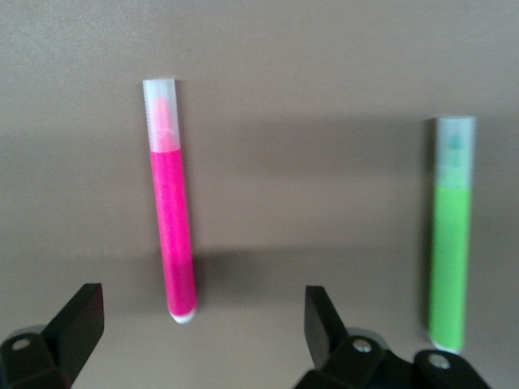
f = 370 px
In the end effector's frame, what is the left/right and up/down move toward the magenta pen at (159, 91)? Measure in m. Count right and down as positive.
[-0.025, -0.093]
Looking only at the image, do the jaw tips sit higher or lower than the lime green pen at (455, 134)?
lower
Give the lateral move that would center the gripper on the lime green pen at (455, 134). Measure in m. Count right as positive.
0.122
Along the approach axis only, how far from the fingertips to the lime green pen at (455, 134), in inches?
1.0
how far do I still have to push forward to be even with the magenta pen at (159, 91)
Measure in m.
0.027
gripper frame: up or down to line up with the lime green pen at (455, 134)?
up
